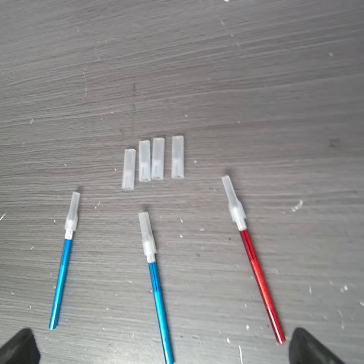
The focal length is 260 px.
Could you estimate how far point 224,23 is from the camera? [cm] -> 28.6 centimetres
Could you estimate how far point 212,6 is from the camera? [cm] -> 29.2 centimetres
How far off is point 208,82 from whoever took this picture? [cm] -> 28.0 centimetres
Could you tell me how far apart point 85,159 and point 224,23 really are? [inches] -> 8.2 inches
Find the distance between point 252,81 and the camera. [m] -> 0.269 metres
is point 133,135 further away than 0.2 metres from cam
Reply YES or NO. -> YES
